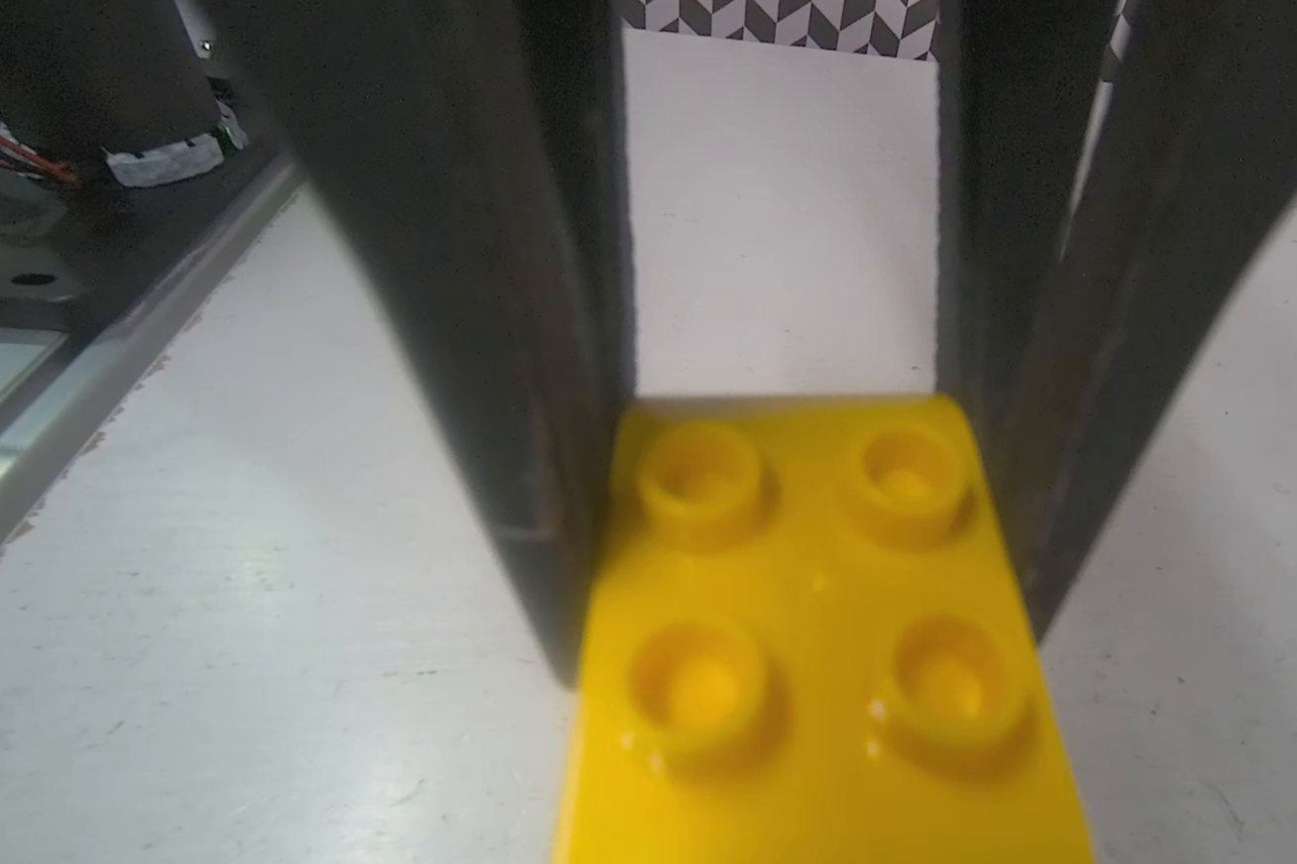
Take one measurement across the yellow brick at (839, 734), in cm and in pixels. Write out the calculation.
Physical span ≈ 3.8 cm
Edge pixels: (575, 734), (1057, 734)
Apparent span = 1057 − 575 = 482 px
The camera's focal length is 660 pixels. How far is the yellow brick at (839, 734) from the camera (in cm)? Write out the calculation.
Depth = focal length × physical span / apparent span = 660 × 3.8 / 482 = 5.2 cm
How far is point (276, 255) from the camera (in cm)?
23.1
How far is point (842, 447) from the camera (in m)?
0.067
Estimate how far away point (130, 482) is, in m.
0.161
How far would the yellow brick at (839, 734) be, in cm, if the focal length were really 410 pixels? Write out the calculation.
Depth = focal length × physical span / apparent span = 410 × 3.8 / 482 = 3.2 cm
